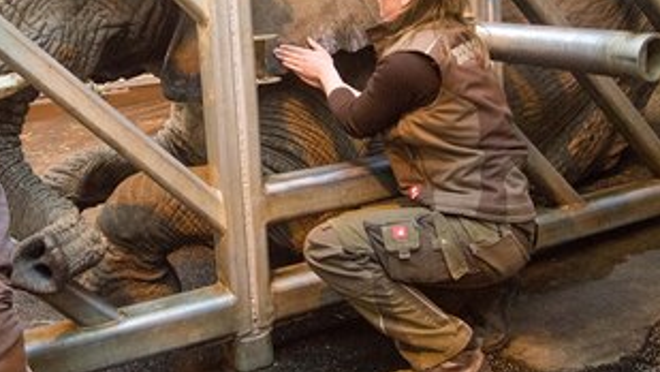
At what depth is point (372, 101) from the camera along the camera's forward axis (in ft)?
8.38

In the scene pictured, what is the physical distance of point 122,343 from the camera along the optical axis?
2617 mm

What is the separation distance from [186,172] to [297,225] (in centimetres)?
74

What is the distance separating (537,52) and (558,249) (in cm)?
179

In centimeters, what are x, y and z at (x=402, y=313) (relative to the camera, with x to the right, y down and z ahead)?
(22, 39, 271)

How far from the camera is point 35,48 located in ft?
7.53

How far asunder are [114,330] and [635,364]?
172 centimetres

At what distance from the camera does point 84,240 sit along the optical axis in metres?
2.75

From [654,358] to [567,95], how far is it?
59.0 inches

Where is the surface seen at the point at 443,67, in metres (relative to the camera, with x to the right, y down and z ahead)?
(0.33, -0.35, 2.57)

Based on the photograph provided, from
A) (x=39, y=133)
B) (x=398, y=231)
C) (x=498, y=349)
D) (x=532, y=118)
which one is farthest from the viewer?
(x=39, y=133)

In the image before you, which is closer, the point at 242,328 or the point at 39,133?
the point at 242,328

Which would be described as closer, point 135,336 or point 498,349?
point 135,336

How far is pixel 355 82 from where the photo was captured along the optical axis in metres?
3.29

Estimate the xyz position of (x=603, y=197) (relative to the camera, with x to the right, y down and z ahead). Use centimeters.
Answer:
(118, 5, 396)

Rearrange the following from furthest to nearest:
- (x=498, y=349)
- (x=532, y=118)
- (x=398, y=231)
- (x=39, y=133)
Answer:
(x=39, y=133)
(x=532, y=118)
(x=498, y=349)
(x=398, y=231)

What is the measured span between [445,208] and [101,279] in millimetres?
1432

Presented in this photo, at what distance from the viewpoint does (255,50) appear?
2.85 metres

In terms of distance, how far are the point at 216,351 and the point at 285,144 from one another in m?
0.81

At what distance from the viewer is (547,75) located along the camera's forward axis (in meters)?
4.05

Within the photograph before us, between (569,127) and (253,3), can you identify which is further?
(569,127)

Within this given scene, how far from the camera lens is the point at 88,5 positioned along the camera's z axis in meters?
3.04

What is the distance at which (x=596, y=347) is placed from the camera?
3163mm
